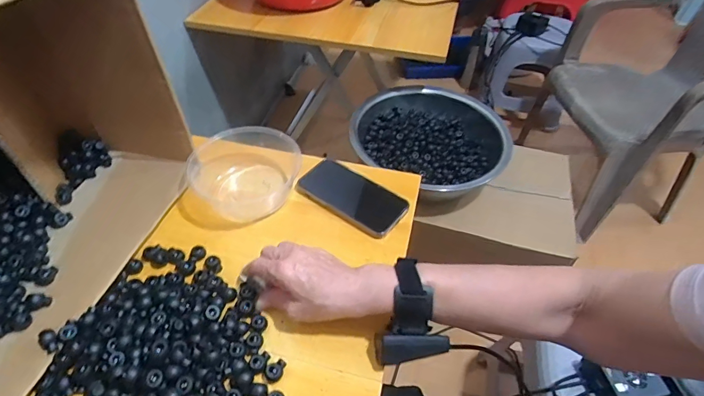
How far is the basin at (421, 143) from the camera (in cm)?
91.3
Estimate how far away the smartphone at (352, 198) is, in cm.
56.1
